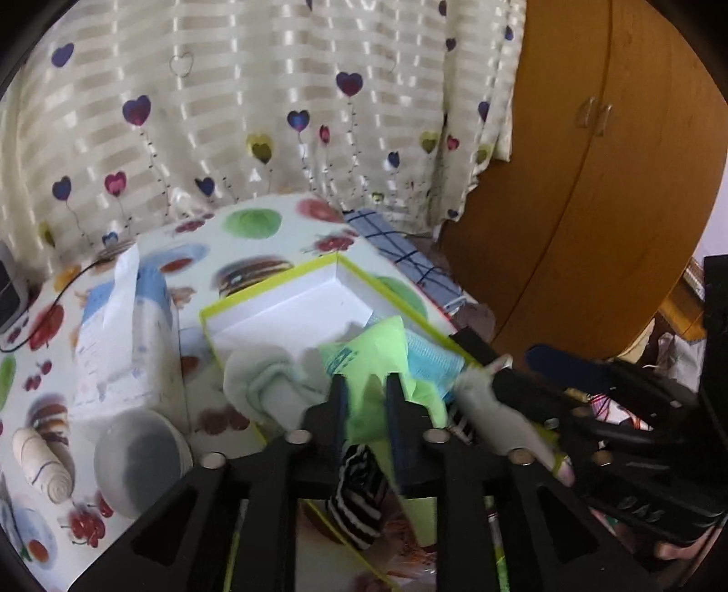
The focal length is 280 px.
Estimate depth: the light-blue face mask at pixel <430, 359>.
174 mm from the camera.
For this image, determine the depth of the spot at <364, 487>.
Roughly 135 mm from the viewpoint.
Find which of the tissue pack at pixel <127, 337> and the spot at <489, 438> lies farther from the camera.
Looks like the spot at <489, 438>.
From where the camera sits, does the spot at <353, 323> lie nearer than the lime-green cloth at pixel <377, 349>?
no
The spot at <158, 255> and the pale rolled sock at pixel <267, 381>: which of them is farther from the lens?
The spot at <158, 255> lies farther out.
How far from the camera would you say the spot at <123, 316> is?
I'd say 131 mm.
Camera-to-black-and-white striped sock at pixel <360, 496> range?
The depth is 130 mm.
